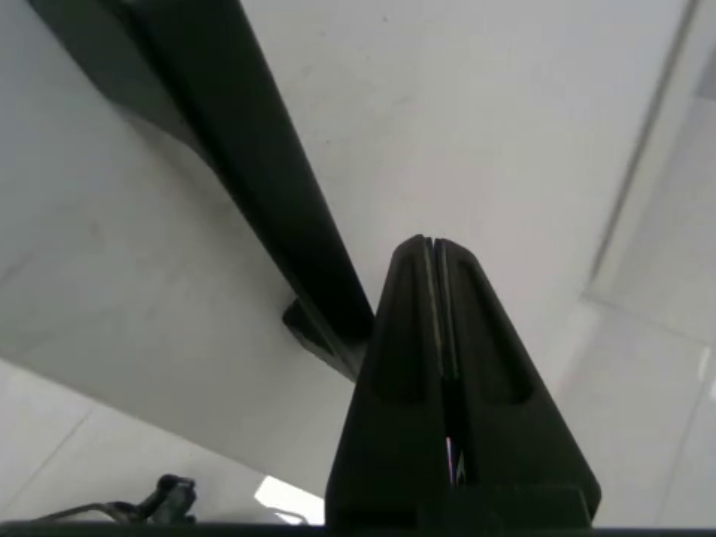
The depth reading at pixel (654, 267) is 30.1 inches.
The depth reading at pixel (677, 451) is 24.1 inches.
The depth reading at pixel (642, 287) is 29.6 inches.
